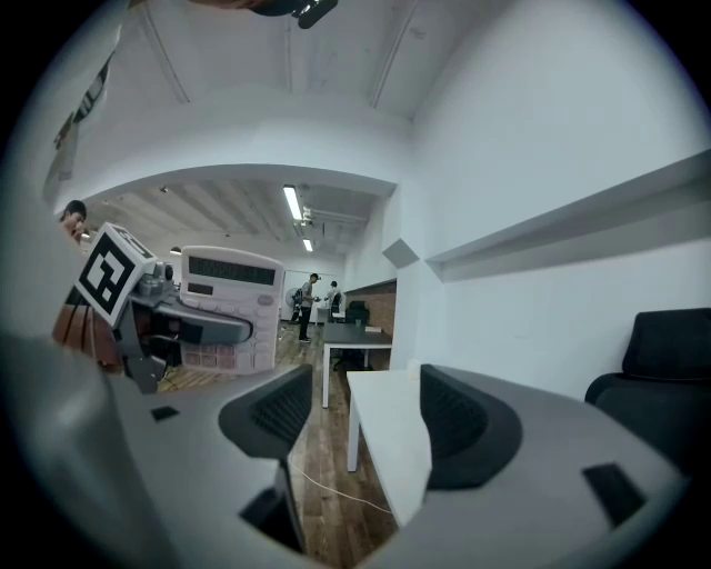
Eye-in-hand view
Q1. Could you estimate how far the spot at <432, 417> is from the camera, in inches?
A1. 2.5 inches

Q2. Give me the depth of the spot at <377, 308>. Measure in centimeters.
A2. 270.1 centimeters

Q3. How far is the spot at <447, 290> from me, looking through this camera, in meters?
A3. 1.084 meters

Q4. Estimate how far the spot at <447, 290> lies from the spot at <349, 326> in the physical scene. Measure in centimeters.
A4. 189.8 centimeters

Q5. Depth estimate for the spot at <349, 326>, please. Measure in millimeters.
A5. 2668 millimeters

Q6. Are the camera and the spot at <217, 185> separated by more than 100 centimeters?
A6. Yes

